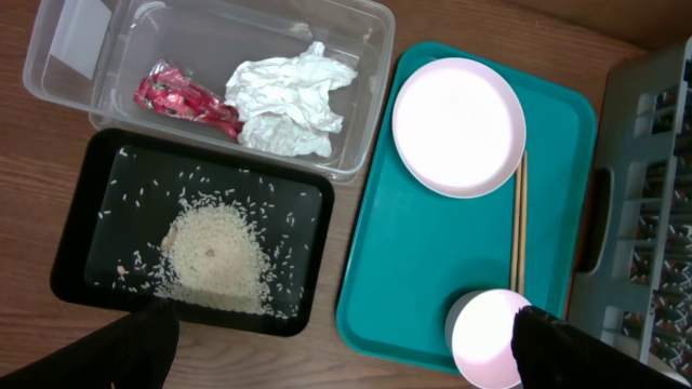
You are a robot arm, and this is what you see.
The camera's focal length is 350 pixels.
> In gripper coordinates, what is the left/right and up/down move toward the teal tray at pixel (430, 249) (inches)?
4.4 inches right / 7.7 inches down
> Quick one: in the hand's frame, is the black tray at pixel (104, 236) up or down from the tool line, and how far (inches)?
5.7 inches down
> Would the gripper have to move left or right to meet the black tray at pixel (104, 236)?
left
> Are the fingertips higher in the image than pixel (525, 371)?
yes
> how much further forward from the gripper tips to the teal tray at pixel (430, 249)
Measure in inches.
12.4 inches
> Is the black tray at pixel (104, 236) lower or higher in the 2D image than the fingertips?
higher
